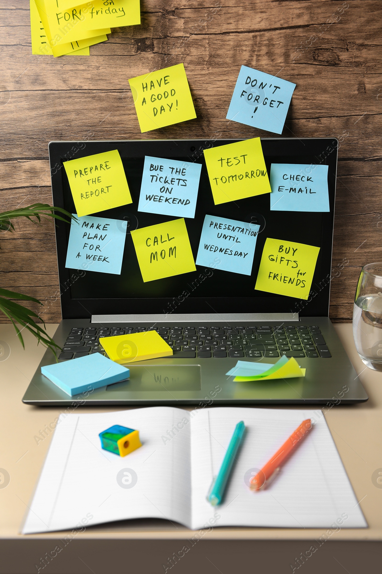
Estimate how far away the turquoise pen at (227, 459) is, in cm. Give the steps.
Edge pixels: (241, 421), (212, 505)
True size parallel to the image plane ≈ 9.3 cm
Size in pixels = √((241 − 212)² + (505 − 421)²) = 89 px
Focal length ≈ 430 px
Depth = focal length × true size / size in pixels = 430 × 9.3 / 89 = 44.9 cm
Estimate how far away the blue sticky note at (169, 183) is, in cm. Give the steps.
Edge pixels: (141, 182), (198, 190)
True size parallel to the image plane ≈ 10.9 cm
Size in pixels = √((198 − 141)² + (190 − 182)²) = 58 px
Depth = focal length × true size / size in pixels = 430 × 10.9 / 58 = 80.8 cm
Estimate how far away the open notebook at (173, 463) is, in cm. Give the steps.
Edge pixels: (23, 525), (366, 521)
True size parallel to the image plane ≈ 36.3 cm
Size in pixels = √((366 − 23)² + (525 − 521)²) = 343 px
Depth = focal length × true size / size in pixels = 430 × 36.3 / 343 = 45.5 cm
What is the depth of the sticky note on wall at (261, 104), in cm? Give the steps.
Edge pixels: (233, 91), (288, 108)
True size parallel to the image plane ≈ 11.0 cm
Size in pixels = √((288 − 233)² + (108 − 91)²) = 58 px
Depth = focal length × true size / size in pixels = 430 × 11.0 / 58 = 81.6 cm
